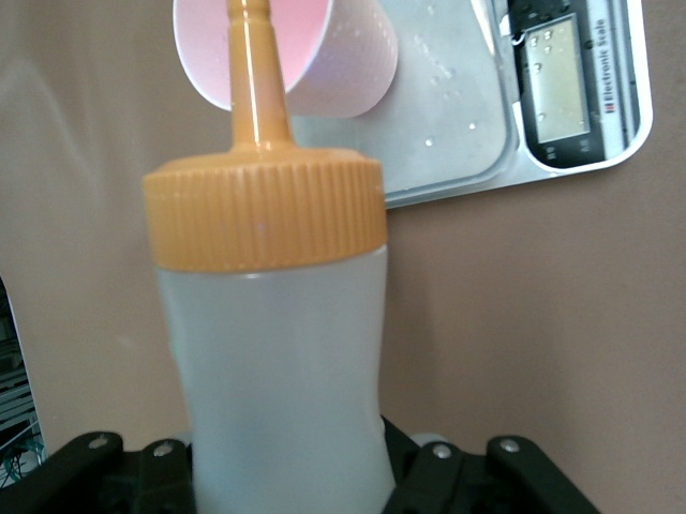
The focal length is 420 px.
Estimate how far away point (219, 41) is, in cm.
16.4
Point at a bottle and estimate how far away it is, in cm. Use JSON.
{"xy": [268, 229], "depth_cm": 7.5}
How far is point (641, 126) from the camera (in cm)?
18.1
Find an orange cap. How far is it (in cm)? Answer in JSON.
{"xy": [270, 203], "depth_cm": 7.4}
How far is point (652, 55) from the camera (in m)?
0.191
